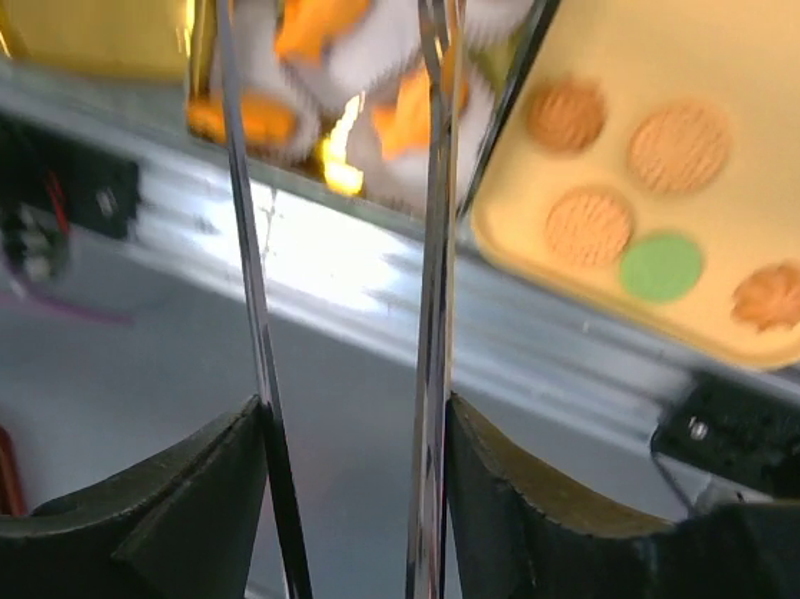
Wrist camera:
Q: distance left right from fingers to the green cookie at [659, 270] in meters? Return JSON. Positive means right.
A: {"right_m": 0.173}
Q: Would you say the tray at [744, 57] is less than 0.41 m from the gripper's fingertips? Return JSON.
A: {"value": true}
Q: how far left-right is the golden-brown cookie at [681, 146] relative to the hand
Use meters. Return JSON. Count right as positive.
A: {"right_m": 0.167}
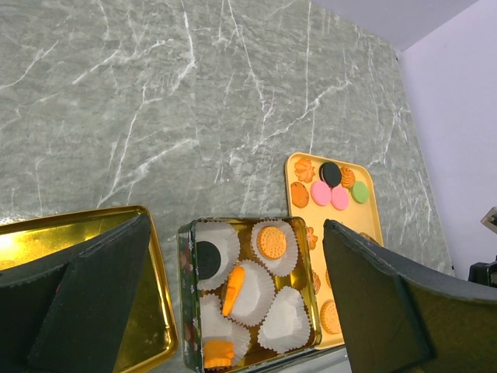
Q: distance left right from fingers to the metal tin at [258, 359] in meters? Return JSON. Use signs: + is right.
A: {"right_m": 0.019}
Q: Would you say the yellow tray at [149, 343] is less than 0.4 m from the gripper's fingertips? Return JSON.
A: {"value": true}
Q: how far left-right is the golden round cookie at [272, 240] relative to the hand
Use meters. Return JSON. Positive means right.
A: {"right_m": 0.040}
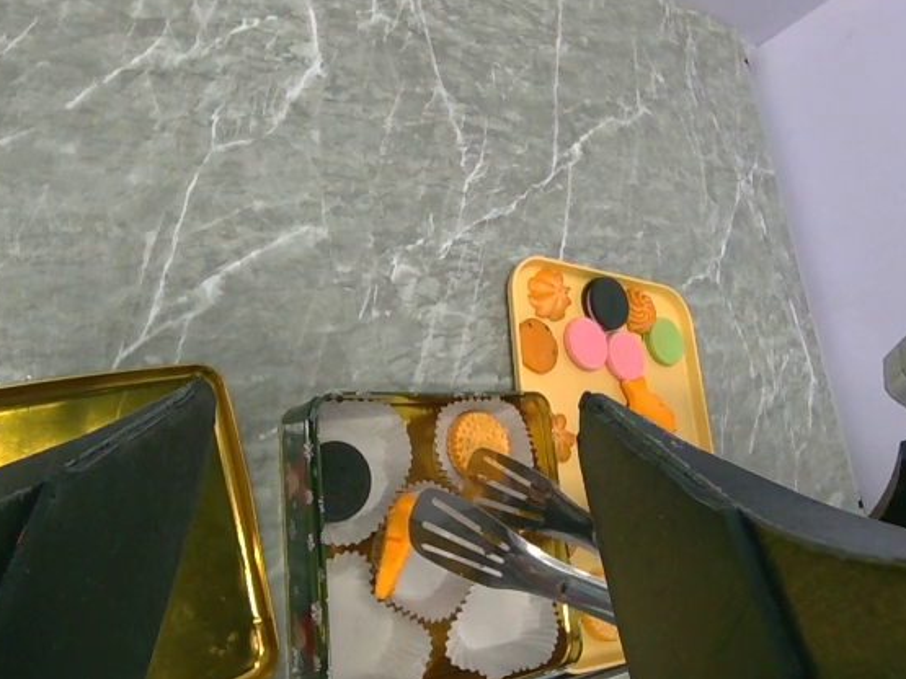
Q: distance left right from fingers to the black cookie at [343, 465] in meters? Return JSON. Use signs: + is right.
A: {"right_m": -0.040}
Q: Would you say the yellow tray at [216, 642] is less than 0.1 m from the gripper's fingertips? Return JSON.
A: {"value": false}
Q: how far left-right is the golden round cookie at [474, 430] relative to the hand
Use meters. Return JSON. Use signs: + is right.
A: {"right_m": 0.042}
